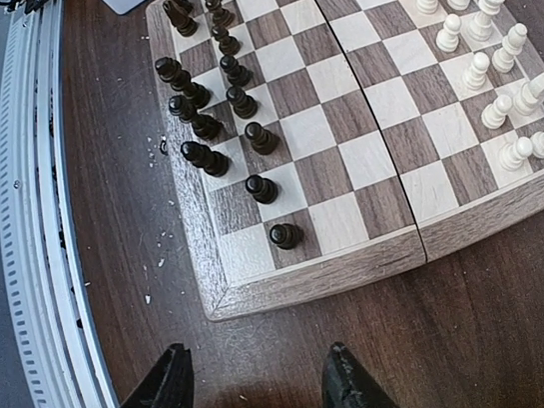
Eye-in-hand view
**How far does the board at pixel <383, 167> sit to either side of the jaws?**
0.078 m right

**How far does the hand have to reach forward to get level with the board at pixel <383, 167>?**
0.117 m

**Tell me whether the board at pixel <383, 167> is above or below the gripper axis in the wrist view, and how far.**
0.015 m up

